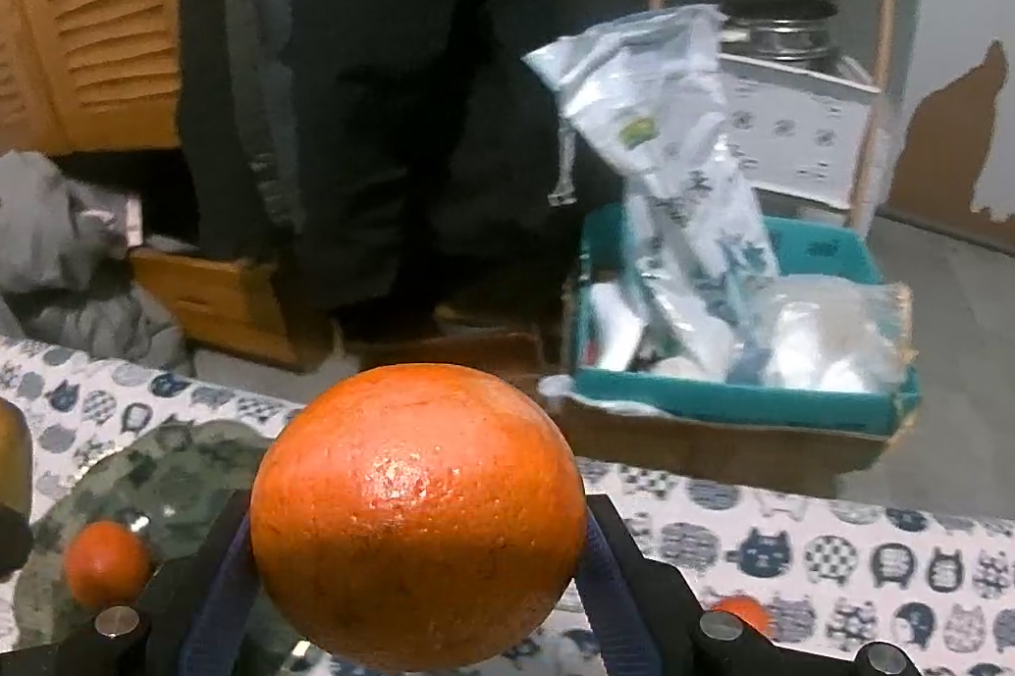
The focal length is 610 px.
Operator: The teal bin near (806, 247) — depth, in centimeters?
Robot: 61.4 cm
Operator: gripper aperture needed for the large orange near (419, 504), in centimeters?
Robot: 5.7 cm
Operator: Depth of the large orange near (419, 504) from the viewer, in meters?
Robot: 0.090 m
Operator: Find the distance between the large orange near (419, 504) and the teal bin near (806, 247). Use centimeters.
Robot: 71.9 cm
